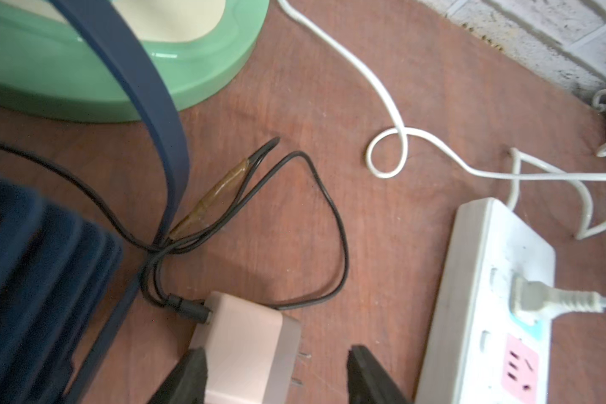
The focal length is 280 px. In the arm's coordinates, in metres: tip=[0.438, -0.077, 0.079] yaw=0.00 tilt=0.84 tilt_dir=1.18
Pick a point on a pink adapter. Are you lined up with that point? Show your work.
Pink adapter: pixel (248, 355)
Going straight down, the gripper lands at: (247, 334)
Gap right in the picture ≈ 0.001 m
Gap up in the picture ≈ -0.008 m
Picture right, in the arm's axes = (cos(yaw), sin(yaw)) = (cos(0.00), sin(0.00)) = (1.000, 0.000)
Picture up, in the arm's axes = (-sin(yaw), cos(yaw)) = (0.000, 1.000)
Move = gap right × picture right + gap up × picture up = 0.001 × (1.000, 0.000) + (-0.008) × (0.000, 1.000) = (0.001, -0.008) m
New position = tip + move = (0.438, -0.077) + (0.001, -0.008) = (0.439, -0.085) m
Length of the move = √(0.001² + (-0.008)²) = 0.008 m
Lined up (within 0.02 m)? 0.008 < 0.02, so yes
